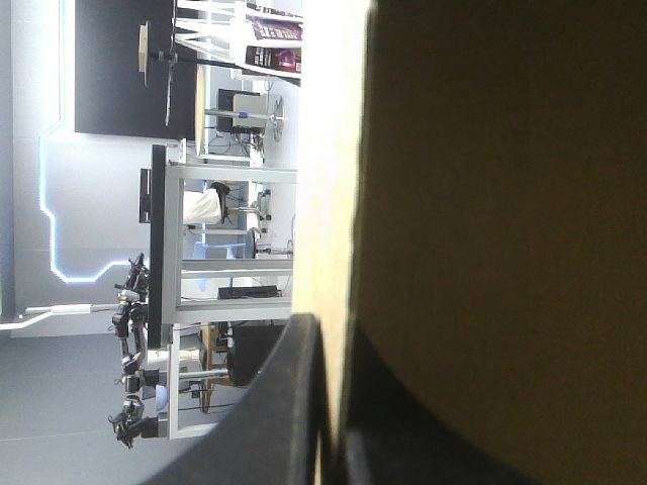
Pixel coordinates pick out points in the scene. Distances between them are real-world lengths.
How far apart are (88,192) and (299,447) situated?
4.59 m

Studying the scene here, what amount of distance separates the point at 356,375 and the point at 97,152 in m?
4.51

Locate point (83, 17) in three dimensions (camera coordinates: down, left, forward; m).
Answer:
(-1.505, 1.773, 3.794)

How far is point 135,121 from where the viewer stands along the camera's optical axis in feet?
13.33

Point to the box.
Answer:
(504, 201)

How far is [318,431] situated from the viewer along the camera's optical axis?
3.57 inches

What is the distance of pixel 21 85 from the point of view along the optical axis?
3.93 meters

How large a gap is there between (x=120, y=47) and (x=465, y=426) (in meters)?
4.32

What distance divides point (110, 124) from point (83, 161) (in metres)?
0.41

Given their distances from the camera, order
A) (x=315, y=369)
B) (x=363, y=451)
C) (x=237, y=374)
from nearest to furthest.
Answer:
1. (x=363, y=451)
2. (x=315, y=369)
3. (x=237, y=374)

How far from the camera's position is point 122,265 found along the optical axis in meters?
4.42

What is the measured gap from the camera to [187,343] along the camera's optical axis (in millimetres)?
4006

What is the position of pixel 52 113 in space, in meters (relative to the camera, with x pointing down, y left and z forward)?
(-0.830, 2.130, 4.021)

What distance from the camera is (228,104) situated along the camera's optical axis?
452.3cm

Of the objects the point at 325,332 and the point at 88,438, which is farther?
the point at 88,438

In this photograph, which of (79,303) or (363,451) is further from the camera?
(79,303)

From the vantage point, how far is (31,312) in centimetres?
439.5

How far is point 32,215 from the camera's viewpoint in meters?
4.19
